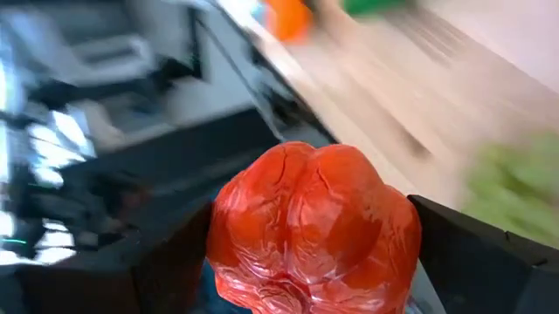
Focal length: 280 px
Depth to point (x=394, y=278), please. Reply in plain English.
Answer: I'd say 3 inches.
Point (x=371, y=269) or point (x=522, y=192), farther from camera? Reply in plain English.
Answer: Point (x=522, y=192), by depth.
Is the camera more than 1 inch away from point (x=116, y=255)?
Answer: yes
